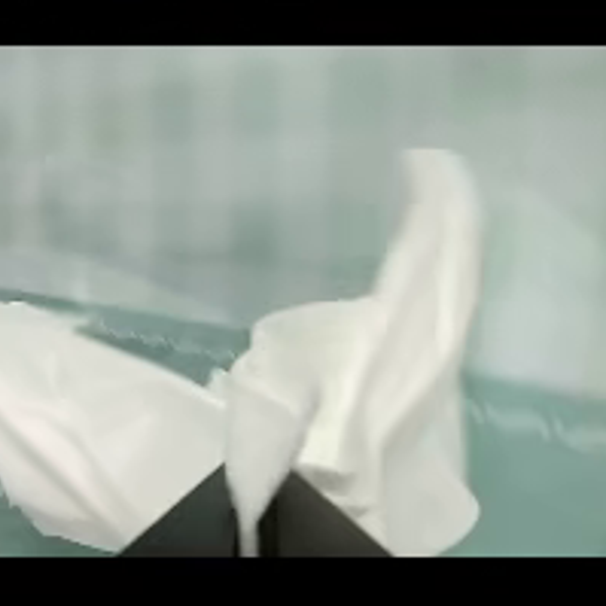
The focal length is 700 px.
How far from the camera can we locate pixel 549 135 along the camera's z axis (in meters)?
0.351

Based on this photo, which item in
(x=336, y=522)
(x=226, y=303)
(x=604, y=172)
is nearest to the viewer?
(x=336, y=522)

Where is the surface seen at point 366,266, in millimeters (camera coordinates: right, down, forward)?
(38, -22, 424)

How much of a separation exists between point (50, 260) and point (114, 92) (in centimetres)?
16.2

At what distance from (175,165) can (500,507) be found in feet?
1.036

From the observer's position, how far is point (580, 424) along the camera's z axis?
35.9 centimetres

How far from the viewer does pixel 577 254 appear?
13.93 inches

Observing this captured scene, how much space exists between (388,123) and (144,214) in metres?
0.216

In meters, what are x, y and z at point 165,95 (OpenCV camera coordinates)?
(-0.099, -0.149, 0.504)

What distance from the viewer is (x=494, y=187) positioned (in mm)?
372

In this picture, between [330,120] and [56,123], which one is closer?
[330,120]

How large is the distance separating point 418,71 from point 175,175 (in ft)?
0.649

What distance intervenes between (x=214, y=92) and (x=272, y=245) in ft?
0.367

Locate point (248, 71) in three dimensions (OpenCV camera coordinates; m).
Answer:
(-0.036, -0.150, 0.459)

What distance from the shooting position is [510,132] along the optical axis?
1.188 feet

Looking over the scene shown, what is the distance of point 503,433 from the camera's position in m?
0.378

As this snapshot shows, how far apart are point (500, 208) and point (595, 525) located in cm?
16.4

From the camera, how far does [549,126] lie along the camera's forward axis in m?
0.350

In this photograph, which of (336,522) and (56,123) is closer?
(336,522)

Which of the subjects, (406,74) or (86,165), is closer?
(406,74)

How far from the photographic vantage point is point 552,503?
0.361m

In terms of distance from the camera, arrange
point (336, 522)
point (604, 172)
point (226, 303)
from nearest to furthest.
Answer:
point (336, 522) → point (604, 172) → point (226, 303)

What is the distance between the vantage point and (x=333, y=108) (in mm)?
421
